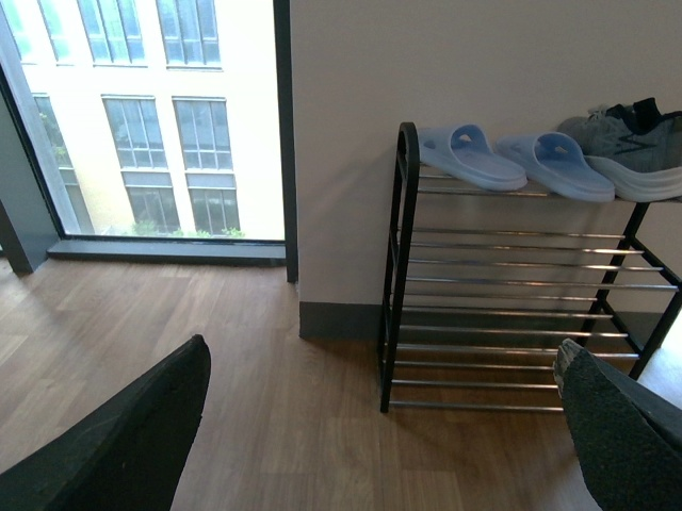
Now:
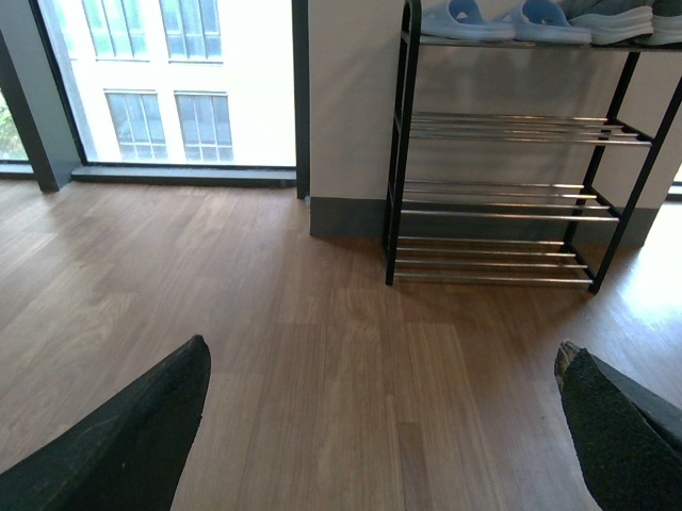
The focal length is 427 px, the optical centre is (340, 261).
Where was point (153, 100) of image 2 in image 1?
[151, 105]
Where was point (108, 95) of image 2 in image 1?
[105, 100]
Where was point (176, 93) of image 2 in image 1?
[173, 98]
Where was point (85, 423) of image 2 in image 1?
on the gripper
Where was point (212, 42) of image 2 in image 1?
[209, 47]
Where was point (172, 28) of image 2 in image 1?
[169, 34]
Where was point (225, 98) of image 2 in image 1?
[222, 103]
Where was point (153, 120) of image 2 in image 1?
[151, 125]
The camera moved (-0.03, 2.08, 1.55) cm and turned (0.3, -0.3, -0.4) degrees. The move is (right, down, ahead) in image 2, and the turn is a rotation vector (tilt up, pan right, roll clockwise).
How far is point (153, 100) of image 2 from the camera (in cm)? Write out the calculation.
In image 1: (151, 105)
Lens distortion: small
With the camera's turn undone = (151, 105) rotated by (-0.3, 0.3, 0.4) degrees = (155, 107)
Shift in y = 107 - 100 = 7 px, too small to triangulate
Depth by eye ≈ 159.5 cm
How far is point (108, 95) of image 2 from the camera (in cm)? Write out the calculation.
In image 1: (105, 100)
Lens distortion: small
With the camera's turn undone = (105, 100) rotated by (-0.3, 0.3, 0.4) degrees = (109, 101)
Shift in y = 101 - 95 = 6 px, too small to triangulate
Depth by eye ≈ 158.5 cm
